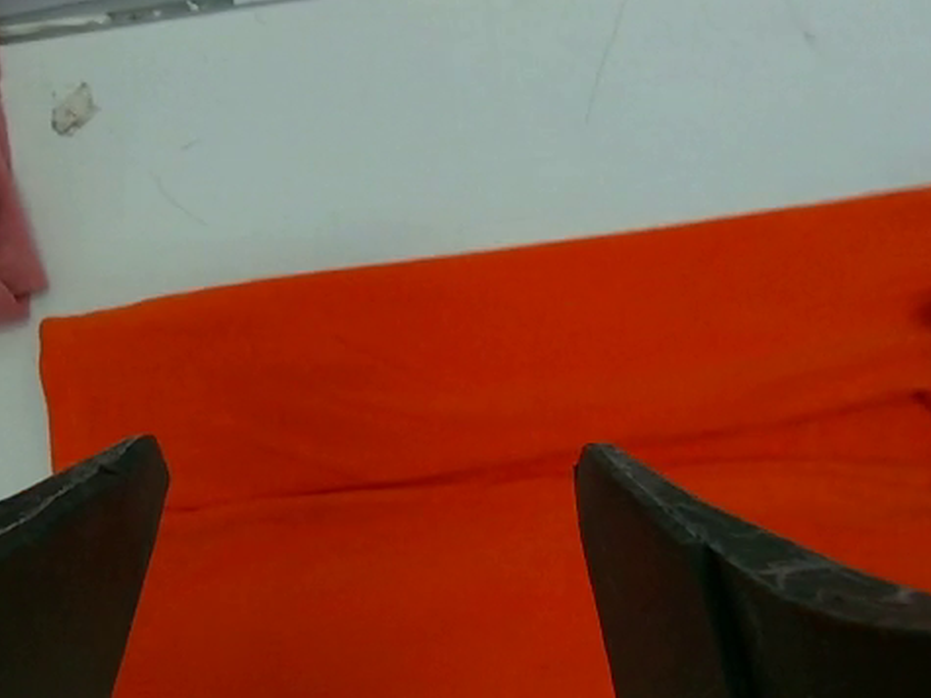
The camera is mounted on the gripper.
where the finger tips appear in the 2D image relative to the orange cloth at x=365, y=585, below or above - Above.
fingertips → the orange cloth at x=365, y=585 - 190 millimeters.
